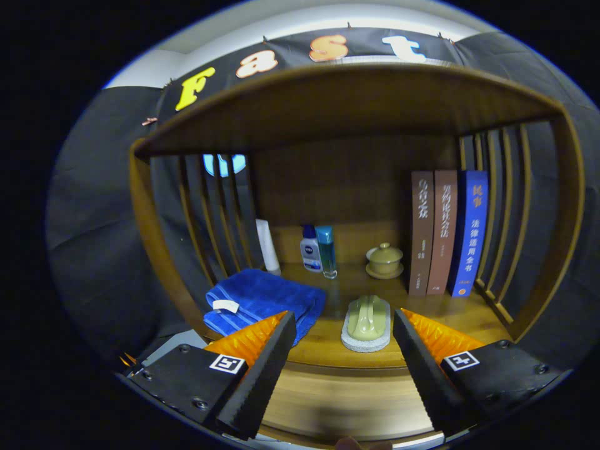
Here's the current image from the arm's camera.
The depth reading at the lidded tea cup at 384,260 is 38.8 centimeters.
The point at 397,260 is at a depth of 38.3 centimeters.
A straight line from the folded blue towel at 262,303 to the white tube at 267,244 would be 20.3 centimeters long.
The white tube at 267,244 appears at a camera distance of 49.1 centimeters.
